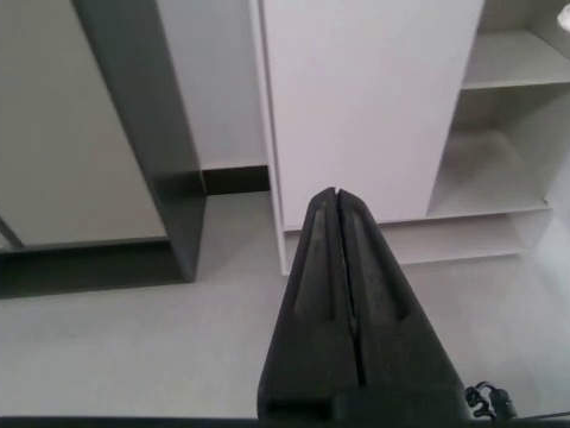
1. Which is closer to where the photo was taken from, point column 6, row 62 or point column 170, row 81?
Point column 6, row 62
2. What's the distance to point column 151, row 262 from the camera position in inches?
25.9 inches
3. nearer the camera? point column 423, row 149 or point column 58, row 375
Point column 423, row 149
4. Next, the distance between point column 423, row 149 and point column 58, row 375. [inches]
24.0 inches
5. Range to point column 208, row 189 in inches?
32.1 inches
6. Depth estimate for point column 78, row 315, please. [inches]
25.3 inches
